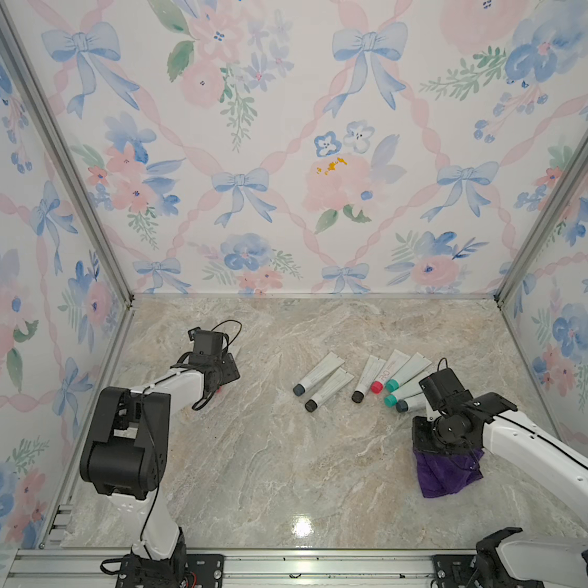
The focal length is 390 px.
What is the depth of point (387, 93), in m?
0.83
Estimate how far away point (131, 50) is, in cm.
77.2
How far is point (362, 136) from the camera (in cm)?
89.6
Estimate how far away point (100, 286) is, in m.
1.12
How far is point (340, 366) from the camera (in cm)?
106.6
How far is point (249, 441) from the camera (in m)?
0.94
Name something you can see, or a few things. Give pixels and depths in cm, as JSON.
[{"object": "white tube dark cap", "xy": [341, 378], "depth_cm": 103.5}, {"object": "white toothpaste tube", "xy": [417, 361], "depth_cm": 107.1}, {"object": "white tube black cap", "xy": [358, 395], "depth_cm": 98.7}, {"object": "white tube", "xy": [332, 362], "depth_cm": 107.5}]
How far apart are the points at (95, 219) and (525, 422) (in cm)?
106.0
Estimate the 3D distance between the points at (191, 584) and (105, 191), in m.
0.91
